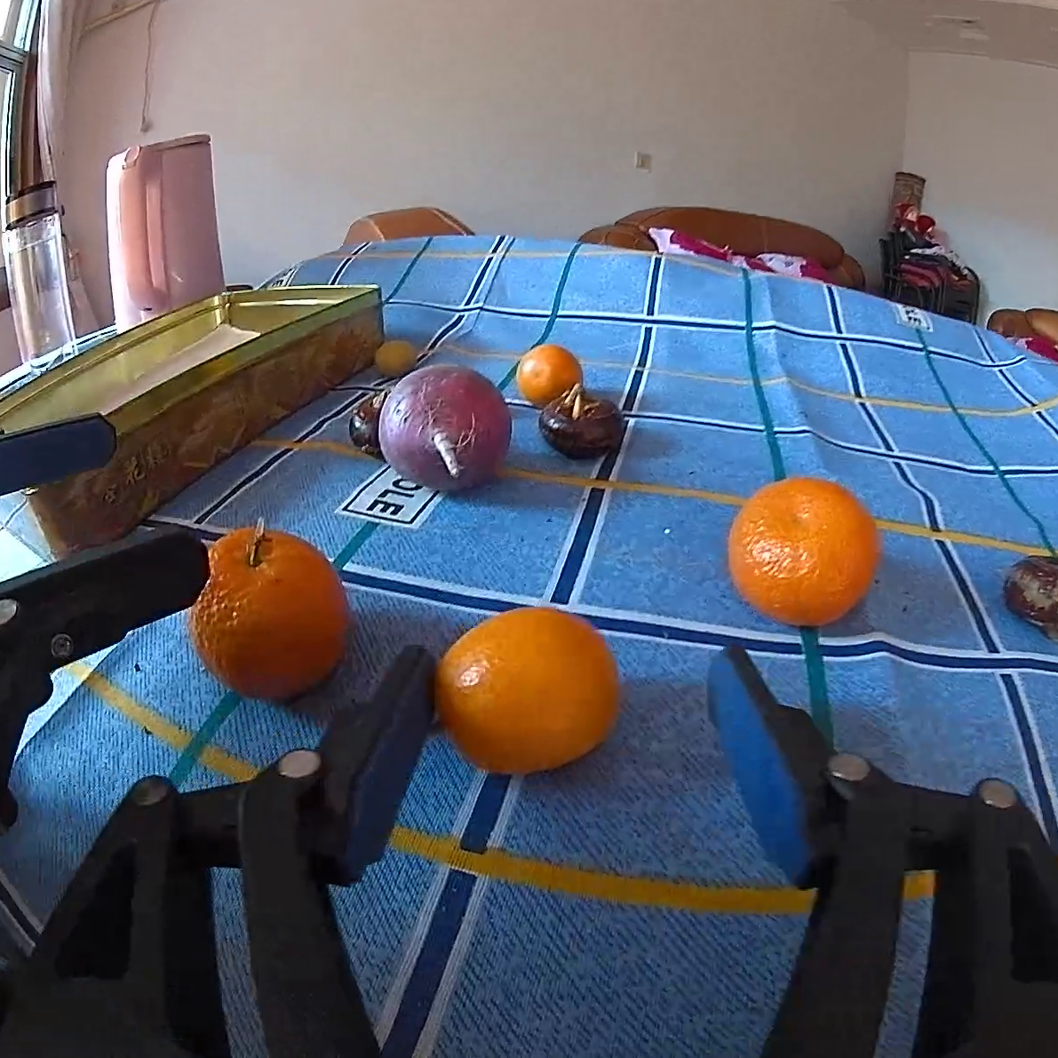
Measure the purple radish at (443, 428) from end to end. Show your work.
Real size ≈ 5.2 cm
Opposite edges: (378, 428), (511, 428)
Size in pixels = 511 - 378 = 133 px
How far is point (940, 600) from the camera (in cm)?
16.9
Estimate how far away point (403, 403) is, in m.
0.196
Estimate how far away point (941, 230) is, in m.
3.058
